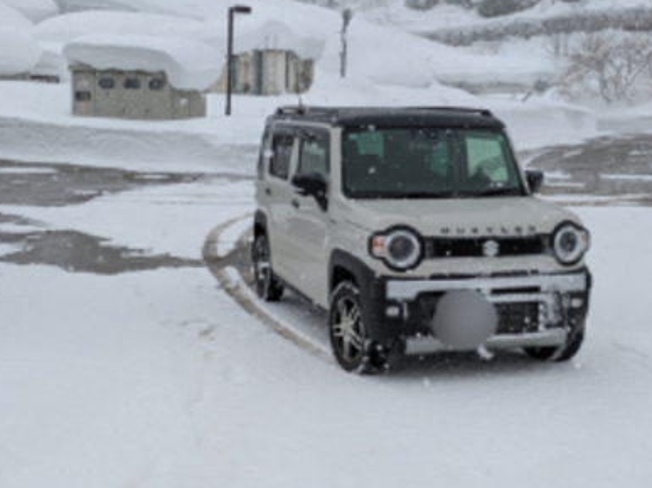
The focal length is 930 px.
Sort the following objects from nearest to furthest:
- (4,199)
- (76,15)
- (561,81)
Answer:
(4,199) → (76,15) → (561,81)

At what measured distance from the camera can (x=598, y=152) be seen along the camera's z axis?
1272 inches

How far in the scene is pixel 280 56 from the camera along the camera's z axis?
4815 cm

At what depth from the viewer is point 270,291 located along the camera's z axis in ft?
30.3

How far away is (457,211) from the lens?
6733 millimetres

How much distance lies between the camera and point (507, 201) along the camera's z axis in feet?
23.4

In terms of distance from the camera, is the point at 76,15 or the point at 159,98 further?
the point at 76,15

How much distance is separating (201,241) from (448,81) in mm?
52496

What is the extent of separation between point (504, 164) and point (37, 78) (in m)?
41.6

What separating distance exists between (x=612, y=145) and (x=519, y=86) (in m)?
30.0

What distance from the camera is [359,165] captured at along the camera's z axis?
24.3ft

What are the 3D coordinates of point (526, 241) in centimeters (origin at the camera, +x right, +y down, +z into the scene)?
(142, -2, 656)

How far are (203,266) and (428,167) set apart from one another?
461cm

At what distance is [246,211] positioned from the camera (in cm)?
1701

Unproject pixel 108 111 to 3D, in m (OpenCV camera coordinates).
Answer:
(-7.78, -4.73, 32.96)

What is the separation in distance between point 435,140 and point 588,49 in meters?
56.4

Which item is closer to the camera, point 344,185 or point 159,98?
point 344,185

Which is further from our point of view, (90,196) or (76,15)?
(76,15)

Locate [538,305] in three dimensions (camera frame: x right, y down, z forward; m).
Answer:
(1.50, 0.43, 6.61)

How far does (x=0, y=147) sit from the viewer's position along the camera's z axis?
99.1 feet

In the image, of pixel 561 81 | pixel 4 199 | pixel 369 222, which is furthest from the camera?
pixel 561 81

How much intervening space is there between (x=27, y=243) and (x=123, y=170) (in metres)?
12.3

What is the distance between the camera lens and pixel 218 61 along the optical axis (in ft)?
112
